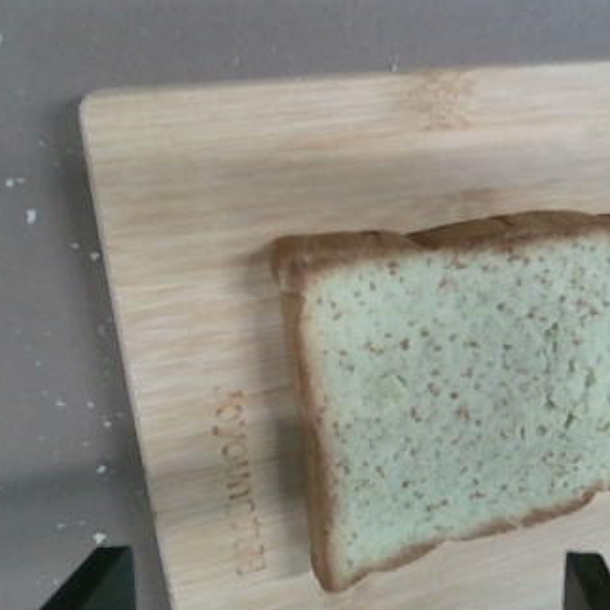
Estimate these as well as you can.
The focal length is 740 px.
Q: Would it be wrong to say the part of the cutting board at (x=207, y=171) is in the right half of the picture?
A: Yes.
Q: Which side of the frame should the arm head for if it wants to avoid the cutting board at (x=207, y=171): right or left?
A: Right.
